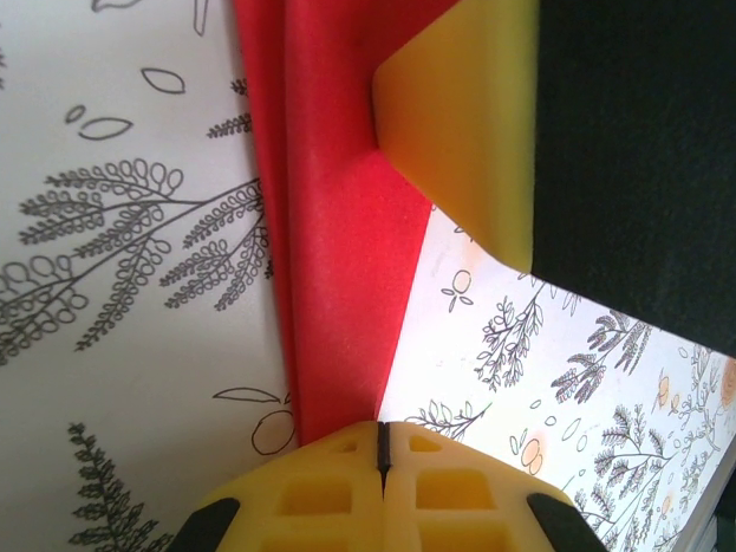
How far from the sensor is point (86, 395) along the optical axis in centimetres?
6.2

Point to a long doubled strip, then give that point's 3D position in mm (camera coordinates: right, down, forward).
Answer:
(340, 228), at (-5, -8, 80)

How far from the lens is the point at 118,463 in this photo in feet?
0.216

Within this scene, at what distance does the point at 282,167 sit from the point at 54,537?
0.061 meters

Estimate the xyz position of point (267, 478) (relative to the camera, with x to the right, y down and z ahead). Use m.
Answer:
(-0.015, 0.030, 0.069)

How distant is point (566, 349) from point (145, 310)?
0.120 m

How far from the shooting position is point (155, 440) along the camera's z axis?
0.069 meters

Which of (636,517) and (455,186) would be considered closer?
(455,186)

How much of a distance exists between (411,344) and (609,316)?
0.091m

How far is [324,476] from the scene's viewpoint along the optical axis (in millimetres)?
70

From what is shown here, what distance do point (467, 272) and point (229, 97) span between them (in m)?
0.063

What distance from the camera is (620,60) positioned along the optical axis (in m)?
0.041

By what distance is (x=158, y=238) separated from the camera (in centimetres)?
6.5

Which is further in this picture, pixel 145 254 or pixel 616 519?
pixel 616 519

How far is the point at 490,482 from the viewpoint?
0.066 meters

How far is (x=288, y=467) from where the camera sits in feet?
0.236

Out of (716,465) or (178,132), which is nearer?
(178,132)

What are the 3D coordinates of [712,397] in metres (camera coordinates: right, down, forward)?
(0.187, 0.066, 0.244)
